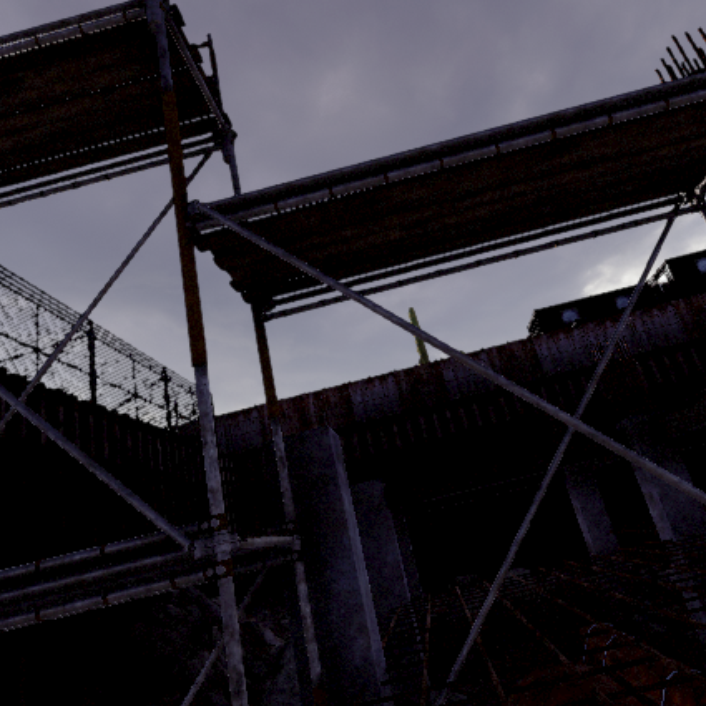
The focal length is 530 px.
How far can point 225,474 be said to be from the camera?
62.2ft

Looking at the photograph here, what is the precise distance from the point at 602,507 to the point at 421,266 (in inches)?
445

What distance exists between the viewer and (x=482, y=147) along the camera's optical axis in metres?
3.42

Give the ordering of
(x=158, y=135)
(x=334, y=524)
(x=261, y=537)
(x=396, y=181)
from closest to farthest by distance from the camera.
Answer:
(x=261, y=537), (x=396, y=181), (x=334, y=524), (x=158, y=135)

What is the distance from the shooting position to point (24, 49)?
4.09 meters

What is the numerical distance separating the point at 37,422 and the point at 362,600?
2.70 m

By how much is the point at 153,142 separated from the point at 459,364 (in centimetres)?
1828

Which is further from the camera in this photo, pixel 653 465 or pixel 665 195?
pixel 665 195

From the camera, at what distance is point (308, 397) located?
2279cm

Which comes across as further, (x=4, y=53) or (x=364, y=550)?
(x=364, y=550)

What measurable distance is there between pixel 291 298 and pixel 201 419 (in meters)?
2.05

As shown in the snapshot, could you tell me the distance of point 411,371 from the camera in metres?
22.5

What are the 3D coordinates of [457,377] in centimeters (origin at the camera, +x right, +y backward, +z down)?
(440, -2210, 104)

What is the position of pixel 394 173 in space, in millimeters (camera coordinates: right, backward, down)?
(259, -3236, -1100)

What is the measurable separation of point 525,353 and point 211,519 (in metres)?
18.7

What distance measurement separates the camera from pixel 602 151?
3716 millimetres

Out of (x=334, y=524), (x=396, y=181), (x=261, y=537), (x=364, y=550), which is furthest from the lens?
(x=364, y=550)

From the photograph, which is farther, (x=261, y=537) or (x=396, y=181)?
(x=396, y=181)

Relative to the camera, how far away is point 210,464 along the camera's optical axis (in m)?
2.82

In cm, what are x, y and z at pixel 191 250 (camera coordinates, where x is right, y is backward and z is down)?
(-98, -328, -63)

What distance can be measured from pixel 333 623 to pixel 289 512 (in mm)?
933

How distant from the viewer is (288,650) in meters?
12.6

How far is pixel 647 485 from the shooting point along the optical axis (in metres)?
8.98
